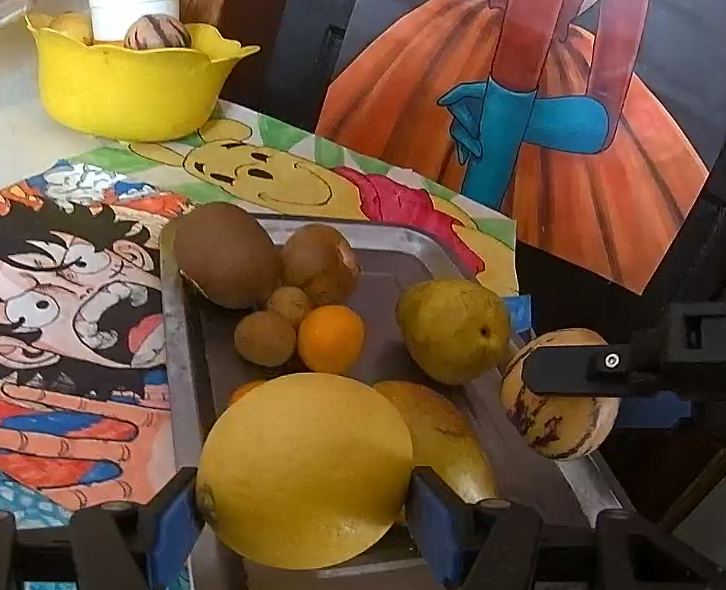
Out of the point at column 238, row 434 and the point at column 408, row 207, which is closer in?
point at column 238, row 434
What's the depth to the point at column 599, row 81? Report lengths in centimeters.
73.4
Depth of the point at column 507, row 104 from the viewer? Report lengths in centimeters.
77.3
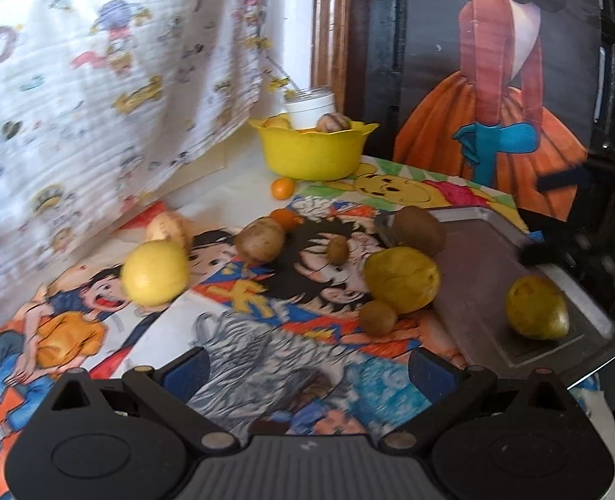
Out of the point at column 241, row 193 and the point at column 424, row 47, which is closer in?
point at column 241, row 193
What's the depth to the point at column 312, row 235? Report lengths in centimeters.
36.5
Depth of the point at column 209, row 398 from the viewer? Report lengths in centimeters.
17.1
